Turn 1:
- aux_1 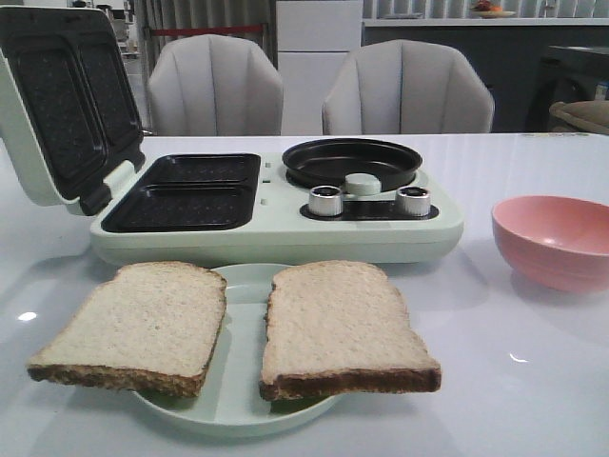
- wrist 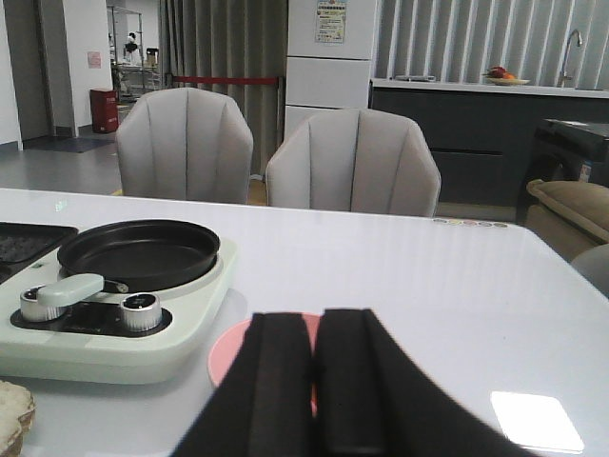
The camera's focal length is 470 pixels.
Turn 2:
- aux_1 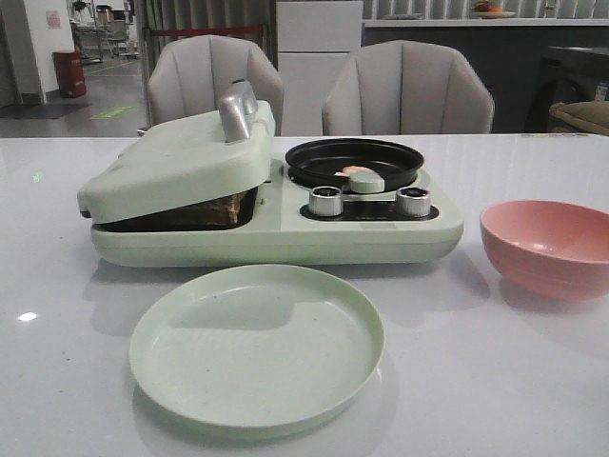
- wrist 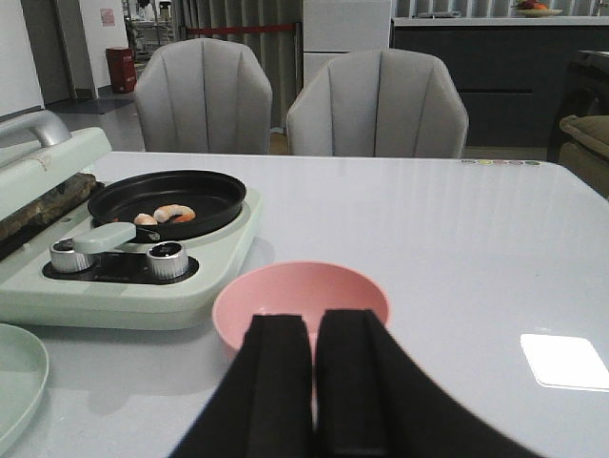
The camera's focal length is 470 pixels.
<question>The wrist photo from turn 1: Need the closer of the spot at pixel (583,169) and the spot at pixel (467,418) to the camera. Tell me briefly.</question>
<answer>Going with the spot at pixel (467,418).</answer>
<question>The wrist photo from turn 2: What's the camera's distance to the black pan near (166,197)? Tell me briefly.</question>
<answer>The camera is 56.0 centimeters from the black pan near (166,197).</answer>
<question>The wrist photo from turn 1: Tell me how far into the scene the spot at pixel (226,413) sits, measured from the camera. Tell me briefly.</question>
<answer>Close to 7.4 centimeters.</answer>
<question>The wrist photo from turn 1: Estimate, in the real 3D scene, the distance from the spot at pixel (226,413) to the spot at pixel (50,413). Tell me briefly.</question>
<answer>roughly 37.1 centimeters</answer>
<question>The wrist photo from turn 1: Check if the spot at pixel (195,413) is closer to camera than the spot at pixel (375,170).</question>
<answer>yep</answer>
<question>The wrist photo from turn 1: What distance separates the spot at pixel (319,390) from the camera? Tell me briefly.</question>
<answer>The spot at pixel (319,390) sits about 8.8 centimeters away.</answer>
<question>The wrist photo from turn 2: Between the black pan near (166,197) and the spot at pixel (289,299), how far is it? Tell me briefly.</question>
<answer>Looks like 23.6 centimeters.</answer>
